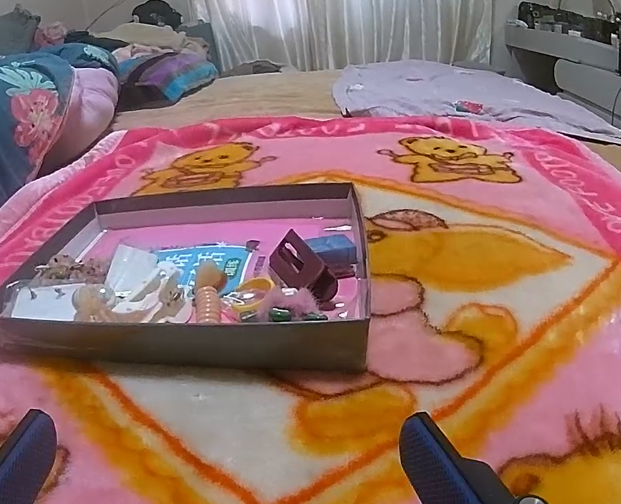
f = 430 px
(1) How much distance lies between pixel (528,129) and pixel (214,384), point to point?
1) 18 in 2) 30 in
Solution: 2
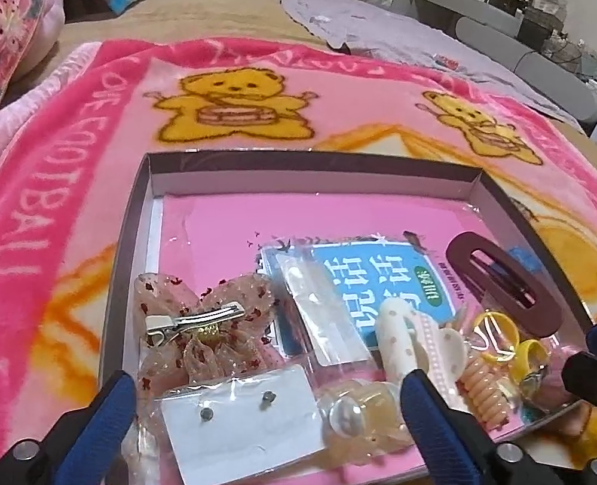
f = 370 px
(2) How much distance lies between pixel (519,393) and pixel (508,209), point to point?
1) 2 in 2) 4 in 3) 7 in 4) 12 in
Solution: 3
